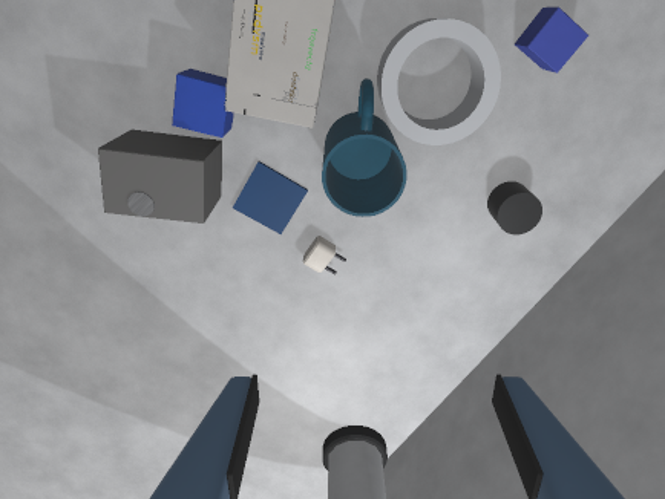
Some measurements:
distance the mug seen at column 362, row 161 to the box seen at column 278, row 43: 15.4 centimeters
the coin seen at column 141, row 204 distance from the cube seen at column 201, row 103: 10.4 centimeters
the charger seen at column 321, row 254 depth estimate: 52.3 centimeters
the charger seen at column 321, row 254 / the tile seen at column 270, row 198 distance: 8.0 centimeters
